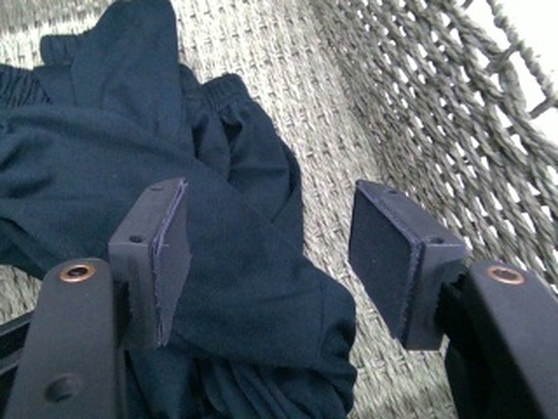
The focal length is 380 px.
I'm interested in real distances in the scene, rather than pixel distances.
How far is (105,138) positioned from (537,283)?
0.152 m

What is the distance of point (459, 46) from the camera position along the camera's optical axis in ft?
0.515

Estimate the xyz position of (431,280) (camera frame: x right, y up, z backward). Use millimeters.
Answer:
(31, -15, -81)

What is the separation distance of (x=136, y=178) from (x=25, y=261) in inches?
3.34

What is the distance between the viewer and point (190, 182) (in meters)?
0.161

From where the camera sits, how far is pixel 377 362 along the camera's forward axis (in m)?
0.204

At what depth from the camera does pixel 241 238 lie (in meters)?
0.164

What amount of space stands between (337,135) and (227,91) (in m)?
0.074

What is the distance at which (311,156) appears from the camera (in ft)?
0.783

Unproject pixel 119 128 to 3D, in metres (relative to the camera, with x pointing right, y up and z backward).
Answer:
(-0.068, 0.034, -0.155)

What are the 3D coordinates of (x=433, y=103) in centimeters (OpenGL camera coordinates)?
(7.0, 4.9, -18.0)

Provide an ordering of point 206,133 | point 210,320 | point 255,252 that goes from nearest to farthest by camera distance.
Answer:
point 210,320 < point 255,252 < point 206,133

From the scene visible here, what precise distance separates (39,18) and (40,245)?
210 millimetres

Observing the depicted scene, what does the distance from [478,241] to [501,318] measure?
125 millimetres

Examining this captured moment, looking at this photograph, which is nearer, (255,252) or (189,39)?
(255,252)

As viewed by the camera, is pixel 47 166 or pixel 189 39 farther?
pixel 189 39

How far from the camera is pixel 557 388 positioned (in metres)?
0.052

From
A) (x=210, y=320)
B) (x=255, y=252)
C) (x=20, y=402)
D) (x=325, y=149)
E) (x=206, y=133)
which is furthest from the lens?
(x=325, y=149)

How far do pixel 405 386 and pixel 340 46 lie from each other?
20.5cm

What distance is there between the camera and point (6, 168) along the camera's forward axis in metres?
0.141

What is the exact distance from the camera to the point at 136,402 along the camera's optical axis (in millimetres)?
149

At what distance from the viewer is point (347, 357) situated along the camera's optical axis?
0.160 metres

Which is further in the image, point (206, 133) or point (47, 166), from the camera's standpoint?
point (206, 133)
